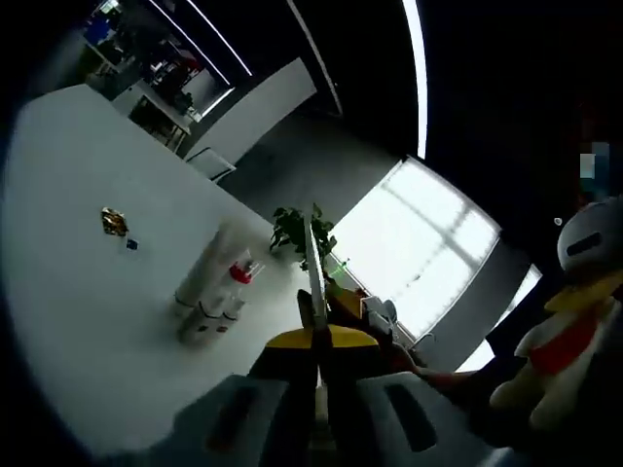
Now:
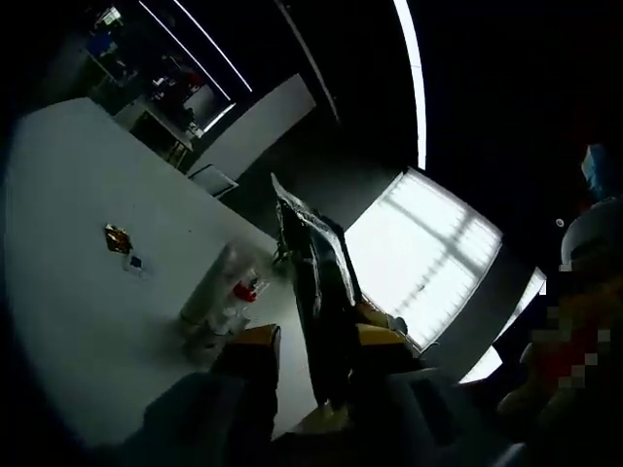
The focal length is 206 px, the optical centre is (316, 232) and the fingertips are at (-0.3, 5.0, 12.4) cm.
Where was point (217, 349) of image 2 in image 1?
[210, 332]
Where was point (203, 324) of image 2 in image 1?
[197, 306]
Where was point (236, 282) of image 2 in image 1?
[231, 264]
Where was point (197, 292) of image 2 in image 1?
[191, 274]
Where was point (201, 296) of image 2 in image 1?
[195, 278]
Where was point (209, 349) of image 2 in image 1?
[202, 332]
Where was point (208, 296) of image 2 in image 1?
[202, 278]
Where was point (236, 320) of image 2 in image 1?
[230, 302]
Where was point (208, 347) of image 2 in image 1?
[201, 330]
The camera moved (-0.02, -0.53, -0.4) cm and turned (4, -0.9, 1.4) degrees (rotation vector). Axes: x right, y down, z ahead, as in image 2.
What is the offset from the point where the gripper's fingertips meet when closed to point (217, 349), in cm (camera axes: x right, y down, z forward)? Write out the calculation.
Same point in image 1: (210, 332)
Lens distortion: too large to triangulate
Depth ≈ 25.0 cm
Right of the camera ≈ -15.0 cm
Down from the camera ≈ 17.8 cm
From the fingertips = (right, down, depth) - fingertips = (-15.0, 17.8, 25.0) - (-0.3, 5.0, 12.4) = (-14.7, 12.8, 12.6) cm
If I closed now, would that point be between the fingertips? no
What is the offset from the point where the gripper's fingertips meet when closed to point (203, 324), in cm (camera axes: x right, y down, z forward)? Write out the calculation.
Same point in image 1: (197, 306)
Lens distortion: too large to triangulate
Depth ≈ 22.9 cm
Right of the camera ≈ -15.2 cm
Down from the camera ≈ 12.4 cm
From the fingertips = (right, down, depth) - fingertips = (-15.2, 12.4, 22.9) - (-0.3, 5.0, 12.4) = (-14.9, 7.4, 10.5) cm
If I closed now, would that point be between the fingertips? no
